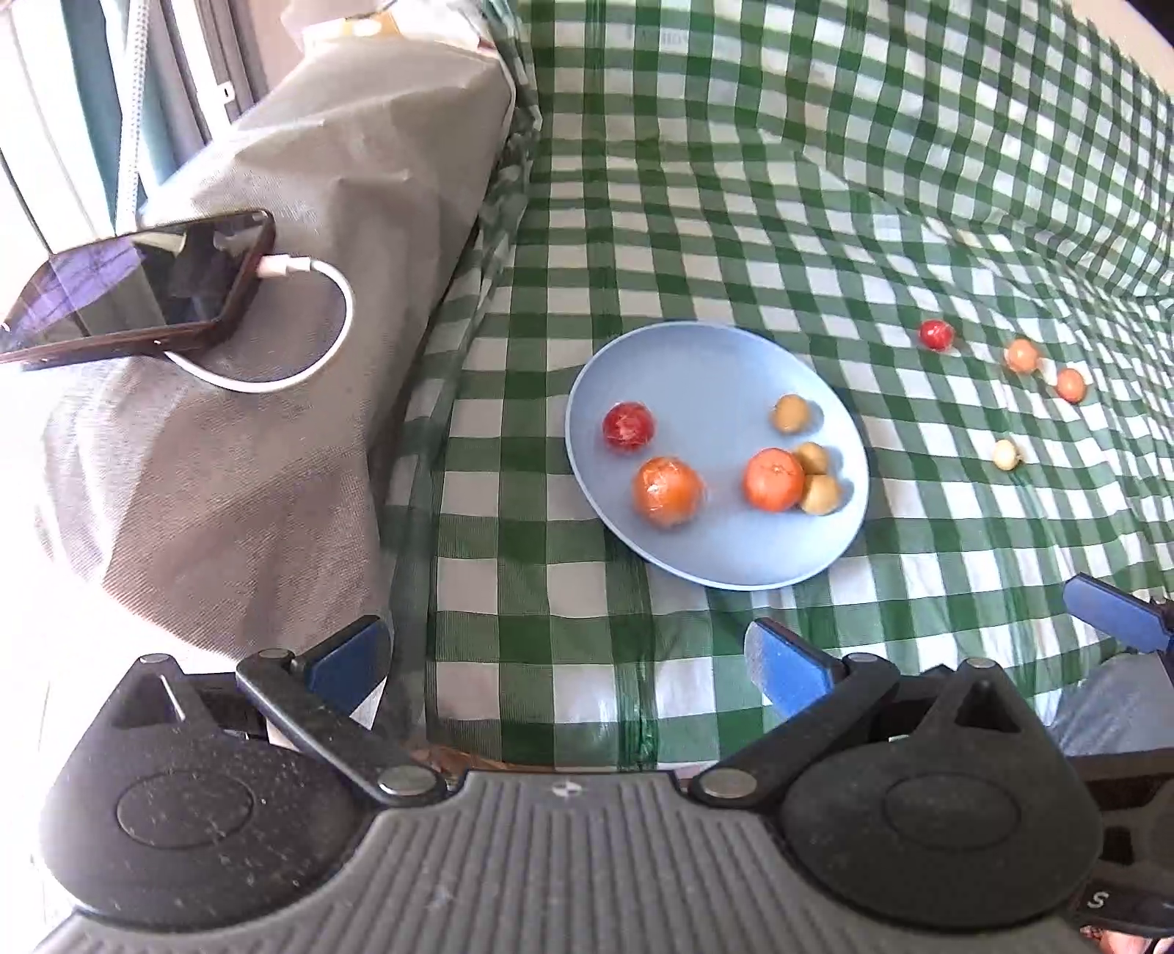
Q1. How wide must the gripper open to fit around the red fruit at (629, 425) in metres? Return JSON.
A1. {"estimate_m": 0.031}

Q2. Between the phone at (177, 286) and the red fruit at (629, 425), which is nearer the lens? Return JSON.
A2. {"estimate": "phone"}

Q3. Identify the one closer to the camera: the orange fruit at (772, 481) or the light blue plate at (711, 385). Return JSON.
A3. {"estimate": "orange fruit"}

